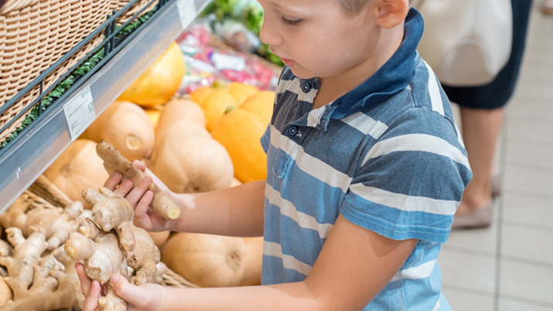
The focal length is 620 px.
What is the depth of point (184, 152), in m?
1.35
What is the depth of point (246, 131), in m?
1.51
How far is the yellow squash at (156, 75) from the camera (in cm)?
160.4
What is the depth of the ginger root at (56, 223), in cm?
115.5
